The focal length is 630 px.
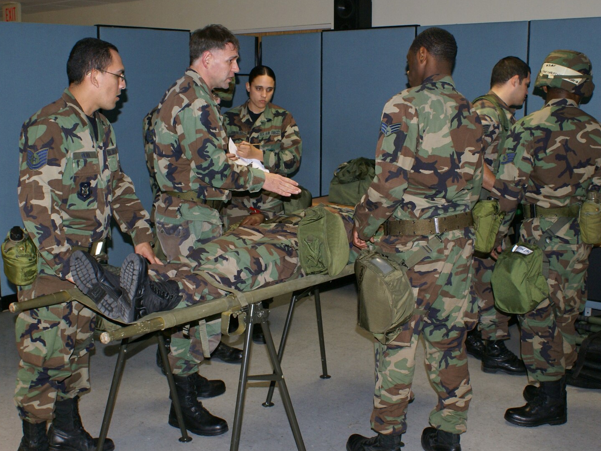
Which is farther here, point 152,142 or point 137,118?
point 137,118

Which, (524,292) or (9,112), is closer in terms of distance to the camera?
(524,292)

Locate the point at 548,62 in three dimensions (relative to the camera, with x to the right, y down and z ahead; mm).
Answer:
(1221, -800, 3139)

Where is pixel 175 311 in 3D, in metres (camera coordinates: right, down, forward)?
(-0.39, 0.27, 1.96)

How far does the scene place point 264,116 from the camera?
14.9ft

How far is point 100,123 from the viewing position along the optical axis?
8.65 ft

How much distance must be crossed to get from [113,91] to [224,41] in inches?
22.3

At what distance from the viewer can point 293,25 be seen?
861cm

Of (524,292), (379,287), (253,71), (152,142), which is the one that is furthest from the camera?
(253,71)

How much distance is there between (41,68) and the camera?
4.63 meters

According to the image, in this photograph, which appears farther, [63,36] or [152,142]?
[63,36]

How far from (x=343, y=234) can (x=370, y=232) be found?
0.21 m

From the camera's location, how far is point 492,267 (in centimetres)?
388

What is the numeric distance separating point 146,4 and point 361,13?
4.52 metres

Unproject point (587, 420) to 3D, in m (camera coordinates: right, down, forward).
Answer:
(1.43, 0.97, 3.12)

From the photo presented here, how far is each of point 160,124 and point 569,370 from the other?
103 inches

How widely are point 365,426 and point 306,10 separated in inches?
260

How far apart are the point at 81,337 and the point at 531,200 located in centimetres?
221

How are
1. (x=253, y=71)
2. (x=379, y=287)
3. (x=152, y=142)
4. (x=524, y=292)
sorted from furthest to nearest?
(x=253, y=71)
(x=152, y=142)
(x=524, y=292)
(x=379, y=287)

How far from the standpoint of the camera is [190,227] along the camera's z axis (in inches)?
113

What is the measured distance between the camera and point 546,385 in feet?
10.1

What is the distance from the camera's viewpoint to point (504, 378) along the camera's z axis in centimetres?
363

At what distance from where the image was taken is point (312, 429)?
3.01 m
